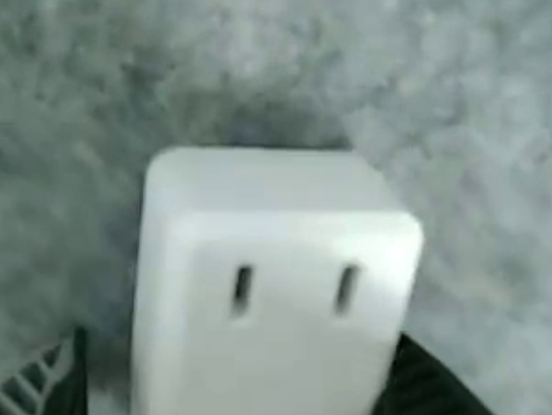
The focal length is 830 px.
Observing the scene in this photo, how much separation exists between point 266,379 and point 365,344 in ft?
0.040

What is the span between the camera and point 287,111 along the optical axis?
0.341 ft

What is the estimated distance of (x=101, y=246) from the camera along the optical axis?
0.358 feet

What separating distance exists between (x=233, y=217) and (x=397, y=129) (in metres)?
0.029

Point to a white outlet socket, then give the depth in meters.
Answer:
[268, 325], 0.095 meters

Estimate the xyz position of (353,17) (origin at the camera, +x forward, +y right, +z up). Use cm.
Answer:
(9.9, 0.9, 2.2)

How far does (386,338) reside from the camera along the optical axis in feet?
0.326

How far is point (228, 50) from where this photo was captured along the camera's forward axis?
0.320ft

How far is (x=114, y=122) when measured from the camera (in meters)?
0.099

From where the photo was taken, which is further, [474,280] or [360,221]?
[474,280]

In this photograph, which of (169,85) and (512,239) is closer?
(169,85)

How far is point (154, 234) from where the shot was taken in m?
0.097

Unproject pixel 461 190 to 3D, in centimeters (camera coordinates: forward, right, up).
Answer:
(11.8, 2.5, 0.2)

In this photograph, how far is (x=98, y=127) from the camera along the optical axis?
3.90 inches

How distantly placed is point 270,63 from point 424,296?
48 mm

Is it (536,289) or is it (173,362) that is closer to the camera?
(173,362)

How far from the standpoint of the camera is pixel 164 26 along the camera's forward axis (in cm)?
9.4
